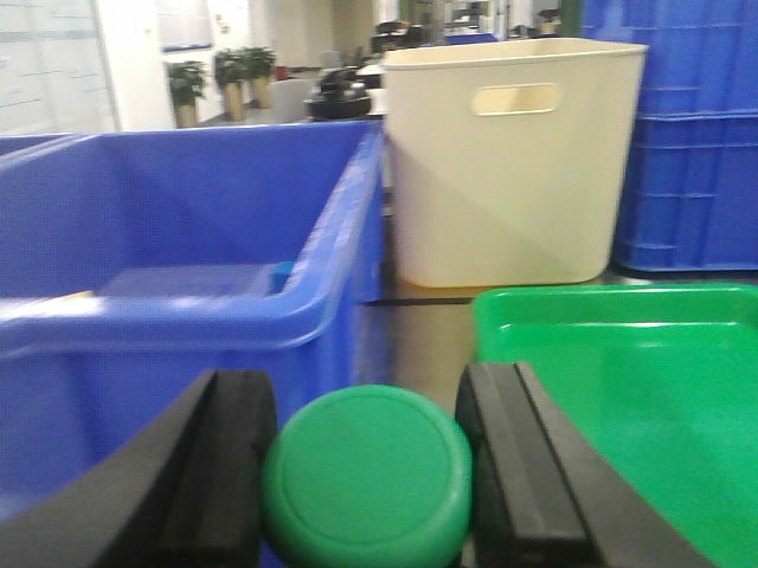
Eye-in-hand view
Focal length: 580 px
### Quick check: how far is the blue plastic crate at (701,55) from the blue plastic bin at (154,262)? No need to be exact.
24 inches

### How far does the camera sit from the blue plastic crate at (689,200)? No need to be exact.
23 inches

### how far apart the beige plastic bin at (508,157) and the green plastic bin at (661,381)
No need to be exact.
9 inches

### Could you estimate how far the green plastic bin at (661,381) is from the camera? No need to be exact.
17 inches

